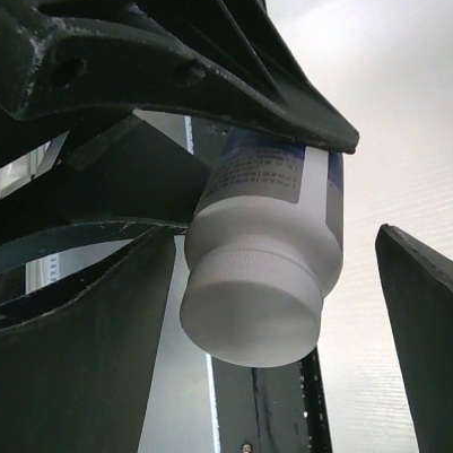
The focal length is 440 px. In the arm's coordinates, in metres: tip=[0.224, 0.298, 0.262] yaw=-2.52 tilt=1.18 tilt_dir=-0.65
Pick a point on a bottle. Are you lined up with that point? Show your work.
Bottle: pixel (264, 237)
Spot straight below the gripper: (274, 234)
Offset right in the image ≈ 0.014 m, ignoring height (the point only appears left of the landing spot because of the viewpoint)
Offset up in the image ≈ -0.003 m
Image right, in the arm's axes = (cos(yaw), sin(yaw)) = (cos(-2.52), sin(-2.52)) = (-0.813, -0.582)
Image up, in the arm's axes = (-sin(yaw), cos(yaw)) = (0.582, -0.813)
Move = offset right * image right + offset up * image up = 0.014 * (-0.813, -0.582) + (-0.003) * (0.582, -0.813) = (-0.013, -0.006) m
Goal = tip + move = (0.224, 0.298) + (-0.013, -0.006) = (0.211, 0.292) m
Distance to move = sqrt((-0.013)^2 + (-0.006)^2) = 0.014 m
Lined up (within 0.02 m)? 0.014 < 0.02, so yes
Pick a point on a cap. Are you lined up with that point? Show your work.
Cap: pixel (252, 306)
Spot straight below the gripper: (274, 234)
Offset right in the image ≈ 0.014 m, ignoring height (the point only appears left of the landing spot because of the viewpoint)
Offset up in the image ≈ -0.021 m
Image right, in the arm's axes = (cos(yaw), sin(yaw)) = (cos(-2.52), sin(-2.52)) = (-0.813, -0.582)
Image up, in the arm's axes = (-sin(yaw), cos(yaw)) = (0.582, -0.813)
Move = offset right * image right + offset up * image up = 0.014 * (-0.813, -0.582) + (-0.021) * (0.582, -0.813) = (-0.024, 0.009) m
Goal = tip + move = (0.224, 0.298) + (-0.024, 0.009) = (0.200, 0.307) m
Distance to move = sqrt((-0.024)^2 + 0.009^2) = 0.026 m
Lined up (within 0.02 m)? 0.026 >= 0.02, so no
